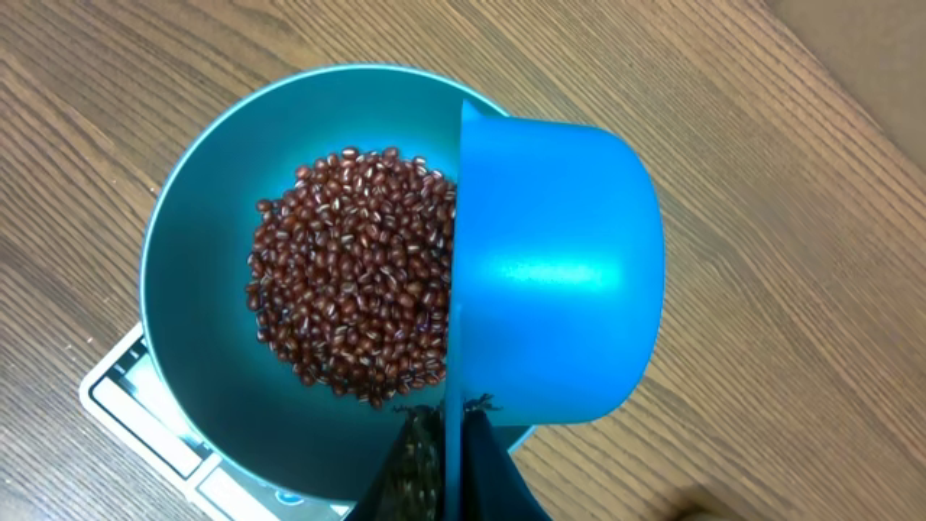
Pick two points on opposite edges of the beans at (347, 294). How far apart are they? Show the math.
Actual size ≈ 11.8 cm
Opposite edges: (341, 395), (356, 149)
Size in the image = √((356 - 341)² + (395 - 149)²) = 246 px
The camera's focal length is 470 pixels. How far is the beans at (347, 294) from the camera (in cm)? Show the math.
Distance = focal length · actual size / size in the image = 470 · 11.8 / 246 = 22.5 cm
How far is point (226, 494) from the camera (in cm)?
24.3
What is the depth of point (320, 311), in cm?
21.6
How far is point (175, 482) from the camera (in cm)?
24.1
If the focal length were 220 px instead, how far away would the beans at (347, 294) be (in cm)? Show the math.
Distance = focal length · actual size / size in the image = 220 · 11.8 / 246 = 10.6 cm
